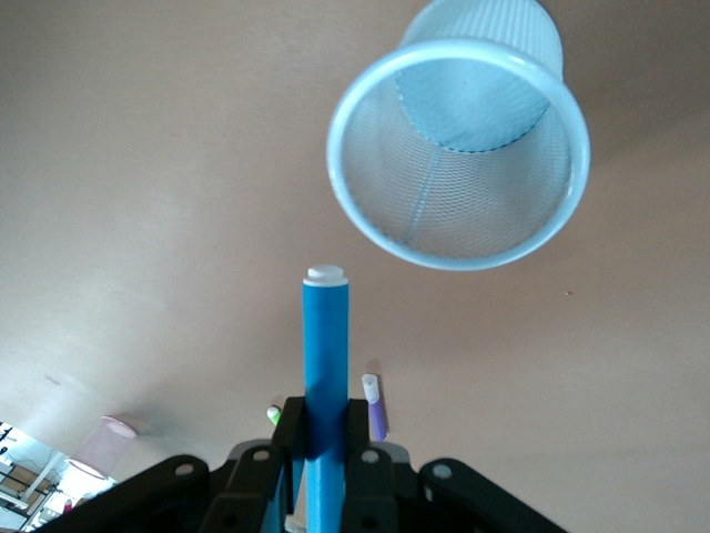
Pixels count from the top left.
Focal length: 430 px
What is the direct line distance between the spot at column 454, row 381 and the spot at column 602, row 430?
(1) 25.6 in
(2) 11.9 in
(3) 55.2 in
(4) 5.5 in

4

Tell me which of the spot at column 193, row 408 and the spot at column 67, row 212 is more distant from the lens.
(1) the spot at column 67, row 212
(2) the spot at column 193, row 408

2

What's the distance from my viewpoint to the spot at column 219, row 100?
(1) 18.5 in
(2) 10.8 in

2

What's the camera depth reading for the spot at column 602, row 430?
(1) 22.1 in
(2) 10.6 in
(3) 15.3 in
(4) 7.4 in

3

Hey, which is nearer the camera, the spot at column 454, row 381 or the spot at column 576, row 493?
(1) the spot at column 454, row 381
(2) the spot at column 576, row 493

1

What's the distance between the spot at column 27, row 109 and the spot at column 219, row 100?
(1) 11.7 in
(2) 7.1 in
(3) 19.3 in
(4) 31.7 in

2

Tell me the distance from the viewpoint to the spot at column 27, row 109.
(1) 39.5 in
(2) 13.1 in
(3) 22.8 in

2

